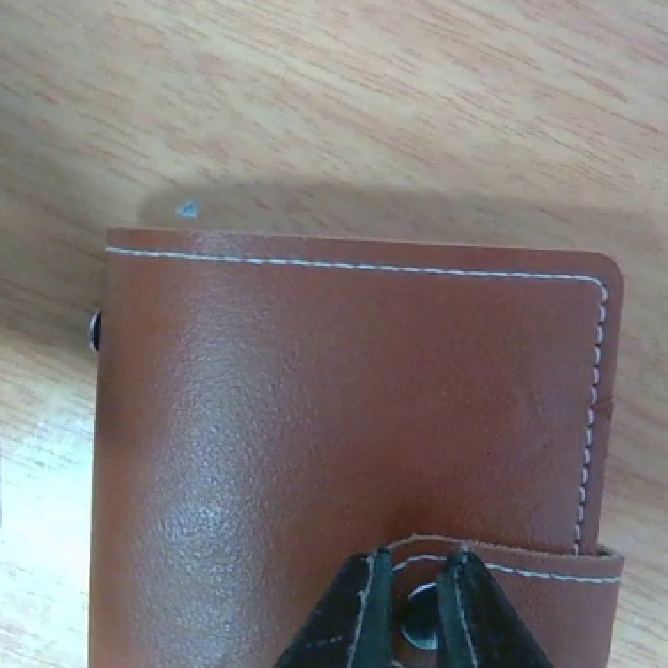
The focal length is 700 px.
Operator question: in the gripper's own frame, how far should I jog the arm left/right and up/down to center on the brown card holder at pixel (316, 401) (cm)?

left by 1.3 centimetres / up by 2.3 centimetres

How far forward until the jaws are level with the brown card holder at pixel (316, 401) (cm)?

around 1.2 centimetres

